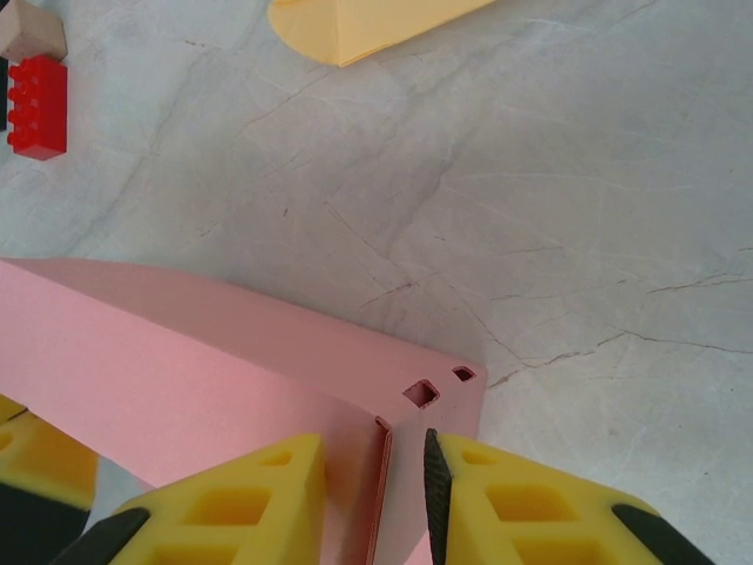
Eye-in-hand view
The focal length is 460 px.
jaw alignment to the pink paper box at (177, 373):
left 49 mm / up 3 mm
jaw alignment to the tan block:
left 233 mm / up 88 mm
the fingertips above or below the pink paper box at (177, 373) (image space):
below
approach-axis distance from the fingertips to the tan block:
287 mm
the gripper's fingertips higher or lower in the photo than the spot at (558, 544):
higher
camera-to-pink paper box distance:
112 mm
